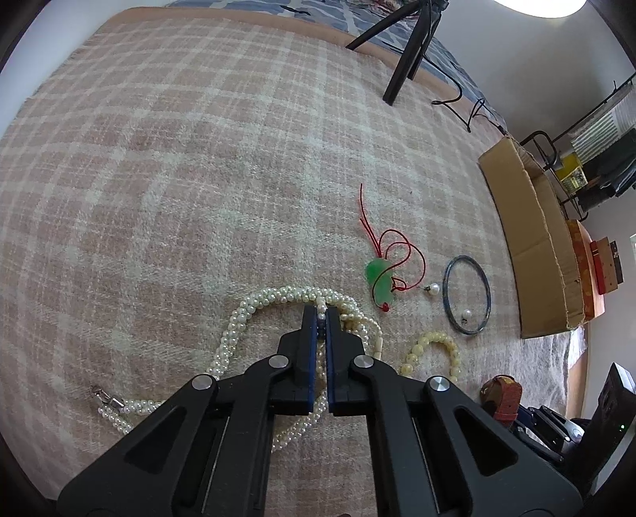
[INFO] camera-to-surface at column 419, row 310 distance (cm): 15.8
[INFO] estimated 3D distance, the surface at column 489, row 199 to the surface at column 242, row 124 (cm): 29.2
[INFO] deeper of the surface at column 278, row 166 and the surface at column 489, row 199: surface at column 489, row 199
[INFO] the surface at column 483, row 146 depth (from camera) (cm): 31.8
